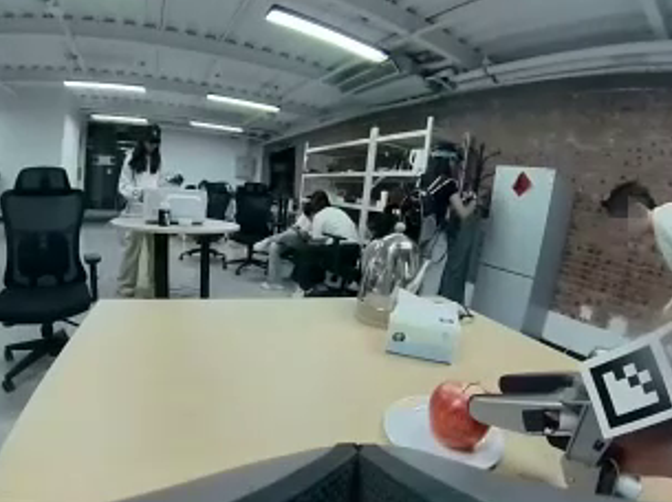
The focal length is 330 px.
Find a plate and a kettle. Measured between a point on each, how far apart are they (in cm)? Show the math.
Plate: at (406, 421), depth ≈ 39.8 cm
Kettle: at (393, 263), depth ≈ 74.6 cm
Gap across the image ≈ 22.9 cm
Depth gap = 74.6 - 39.8 = 34.8 cm
Distance = √(gap across the image² + depth gap²) = √(22.9² + 34.8²) = 41.7 cm
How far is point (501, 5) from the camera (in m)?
2.011
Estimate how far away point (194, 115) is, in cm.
472.2
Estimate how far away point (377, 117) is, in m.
4.477
